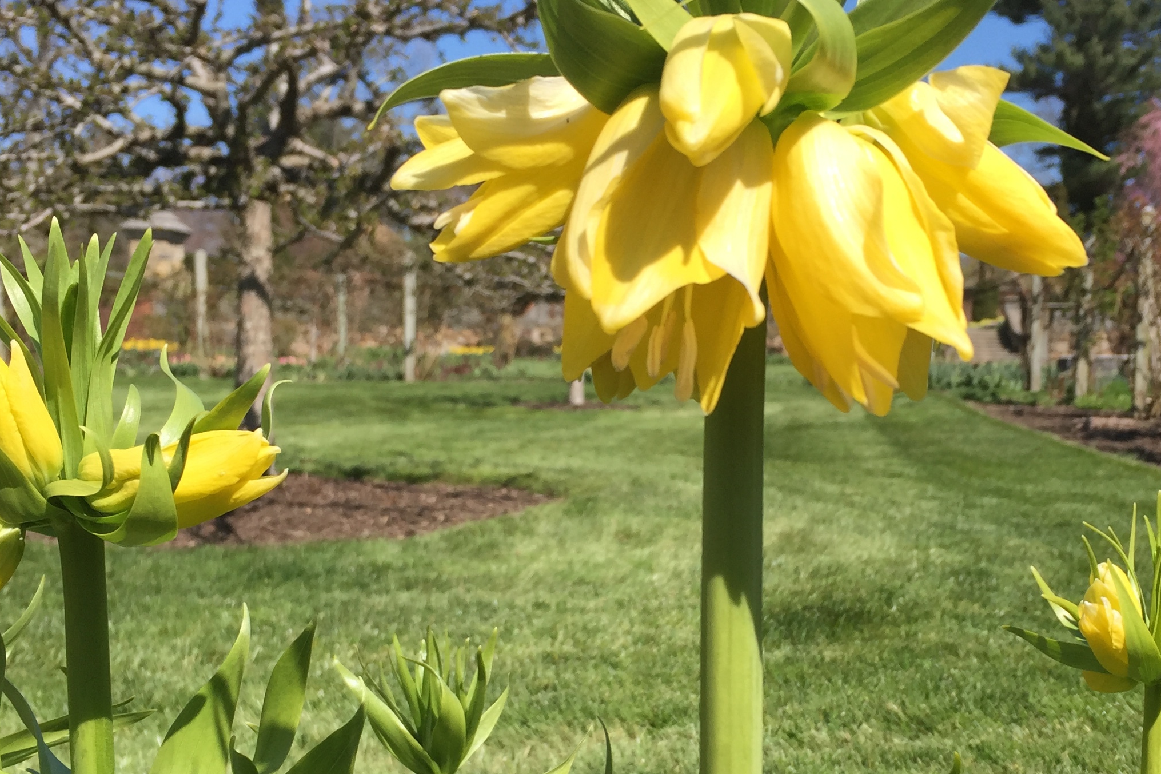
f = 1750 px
1. how long is the drooping yellow bloom at pixel (746, 216) actually, not in the image
(in centimetres) Just the number.
18.5
